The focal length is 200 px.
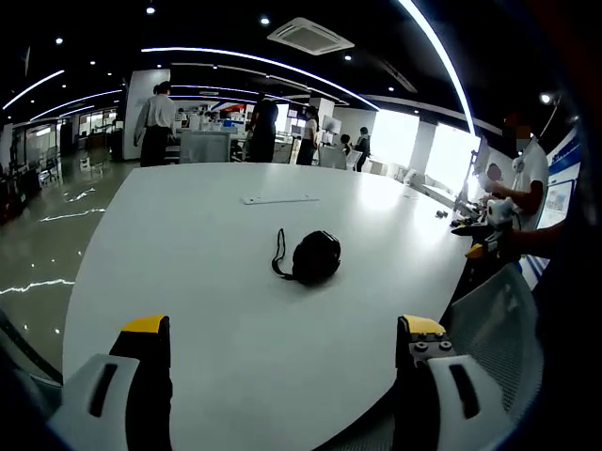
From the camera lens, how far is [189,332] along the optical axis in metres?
0.209

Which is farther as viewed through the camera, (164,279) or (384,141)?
(384,141)

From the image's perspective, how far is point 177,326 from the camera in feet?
0.688

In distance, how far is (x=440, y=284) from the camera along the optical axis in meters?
0.392

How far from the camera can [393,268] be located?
1.410 feet

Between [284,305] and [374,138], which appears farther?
[374,138]

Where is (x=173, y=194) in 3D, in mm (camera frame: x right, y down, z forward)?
(-382, -105, 563)

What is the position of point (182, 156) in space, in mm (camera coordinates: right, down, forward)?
(-889, -585, 1395)

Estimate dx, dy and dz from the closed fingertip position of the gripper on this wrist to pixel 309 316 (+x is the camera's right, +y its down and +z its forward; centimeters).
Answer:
(2.6, 7.6, 16.2)

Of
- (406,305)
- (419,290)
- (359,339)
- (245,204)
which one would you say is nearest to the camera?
(359,339)

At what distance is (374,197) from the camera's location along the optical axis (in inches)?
39.46

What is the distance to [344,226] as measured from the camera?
0.585 metres

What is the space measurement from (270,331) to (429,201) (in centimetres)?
177.1

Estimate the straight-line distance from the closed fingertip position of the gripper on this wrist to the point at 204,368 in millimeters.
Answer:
159

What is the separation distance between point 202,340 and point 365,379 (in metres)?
0.217

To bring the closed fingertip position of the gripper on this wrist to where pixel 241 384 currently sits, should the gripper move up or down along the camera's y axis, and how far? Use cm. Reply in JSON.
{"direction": "down", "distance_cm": 11.9}

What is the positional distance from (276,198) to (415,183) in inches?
203.51

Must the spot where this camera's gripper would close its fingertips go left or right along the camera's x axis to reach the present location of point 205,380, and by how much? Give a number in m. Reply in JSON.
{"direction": "left", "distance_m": 0.099}

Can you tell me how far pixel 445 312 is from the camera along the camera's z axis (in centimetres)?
30.2

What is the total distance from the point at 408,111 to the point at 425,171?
192.9 cm

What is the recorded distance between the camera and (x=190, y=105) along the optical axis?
508.9cm

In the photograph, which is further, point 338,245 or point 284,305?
point 338,245

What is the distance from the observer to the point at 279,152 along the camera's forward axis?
127.91 inches

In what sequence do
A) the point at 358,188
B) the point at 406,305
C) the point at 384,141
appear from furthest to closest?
the point at 384,141 > the point at 358,188 > the point at 406,305

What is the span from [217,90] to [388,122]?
5.813 meters

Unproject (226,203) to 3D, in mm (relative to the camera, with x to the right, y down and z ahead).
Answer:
(-195, -72, 577)

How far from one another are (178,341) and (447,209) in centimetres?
199.6
